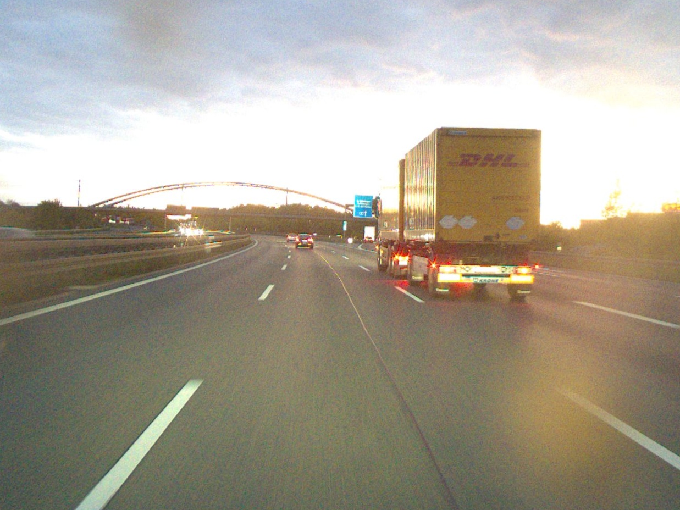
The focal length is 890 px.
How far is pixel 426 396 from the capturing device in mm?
8327

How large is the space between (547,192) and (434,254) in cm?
539

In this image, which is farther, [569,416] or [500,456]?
[569,416]

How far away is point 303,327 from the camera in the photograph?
1426 centimetres

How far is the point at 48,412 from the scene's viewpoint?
7.40 m

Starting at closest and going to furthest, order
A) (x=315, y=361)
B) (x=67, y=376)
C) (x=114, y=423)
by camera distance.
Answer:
(x=114, y=423), (x=67, y=376), (x=315, y=361)

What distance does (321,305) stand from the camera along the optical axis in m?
18.6

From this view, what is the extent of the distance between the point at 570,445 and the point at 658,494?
115 cm

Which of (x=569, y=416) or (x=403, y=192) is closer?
(x=569, y=416)

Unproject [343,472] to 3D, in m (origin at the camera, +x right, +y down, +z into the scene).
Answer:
(0.02, 1.35, 5.82)

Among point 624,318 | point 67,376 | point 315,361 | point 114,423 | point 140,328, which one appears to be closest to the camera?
point 114,423

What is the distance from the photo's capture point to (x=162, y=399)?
8.13 metres

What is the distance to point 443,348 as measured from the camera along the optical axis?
1200cm

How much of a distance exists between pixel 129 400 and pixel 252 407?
114cm

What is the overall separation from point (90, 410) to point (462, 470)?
346 centimetres

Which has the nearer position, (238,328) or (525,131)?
(238,328)

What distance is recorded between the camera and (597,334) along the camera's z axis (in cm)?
1363

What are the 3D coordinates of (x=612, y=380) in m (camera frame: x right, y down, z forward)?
(2.88, 1.27, 9.41)

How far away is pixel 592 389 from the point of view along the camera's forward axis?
8790 mm

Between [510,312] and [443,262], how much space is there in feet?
10.8

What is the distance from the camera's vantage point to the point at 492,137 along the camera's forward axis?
20.0m

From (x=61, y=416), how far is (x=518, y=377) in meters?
4.75

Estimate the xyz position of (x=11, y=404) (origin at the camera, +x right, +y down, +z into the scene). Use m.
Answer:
(-2.84, 1.23, 7.70)
